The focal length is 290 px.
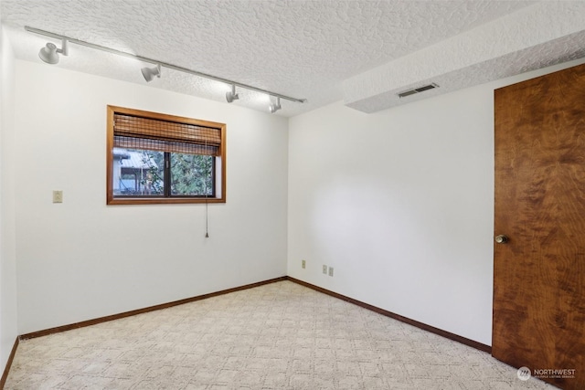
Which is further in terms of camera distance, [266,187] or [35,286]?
[266,187]

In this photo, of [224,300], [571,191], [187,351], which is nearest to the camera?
[571,191]

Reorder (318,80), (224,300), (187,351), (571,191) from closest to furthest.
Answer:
(571,191) < (187,351) < (318,80) < (224,300)

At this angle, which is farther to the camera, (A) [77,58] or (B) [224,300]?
(B) [224,300]

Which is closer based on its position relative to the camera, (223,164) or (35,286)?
(35,286)

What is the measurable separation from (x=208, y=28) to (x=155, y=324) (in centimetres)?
264

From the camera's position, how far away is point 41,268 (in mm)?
2564

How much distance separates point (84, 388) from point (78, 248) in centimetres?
130

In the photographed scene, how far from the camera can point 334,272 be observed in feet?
12.1

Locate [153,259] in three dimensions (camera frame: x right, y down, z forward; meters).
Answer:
(-1.50, 0.70, 3.17)

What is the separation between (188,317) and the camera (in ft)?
9.86

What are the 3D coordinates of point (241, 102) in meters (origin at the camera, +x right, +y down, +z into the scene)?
(-0.64, -1.16, 3.70)

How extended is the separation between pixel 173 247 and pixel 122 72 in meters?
1.85

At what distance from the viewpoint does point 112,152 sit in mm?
2949

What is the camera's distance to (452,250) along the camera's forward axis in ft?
8.51

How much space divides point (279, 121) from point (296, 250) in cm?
189

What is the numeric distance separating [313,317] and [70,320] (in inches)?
90.0

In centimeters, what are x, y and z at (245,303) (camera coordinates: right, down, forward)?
(-54, 125, 339)

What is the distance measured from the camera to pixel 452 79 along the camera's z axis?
7.63 ft

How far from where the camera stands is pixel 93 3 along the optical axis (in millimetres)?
1796

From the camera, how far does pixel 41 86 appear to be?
2.56 meters

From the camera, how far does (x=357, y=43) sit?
2227 millimetres

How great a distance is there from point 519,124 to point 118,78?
3488mm
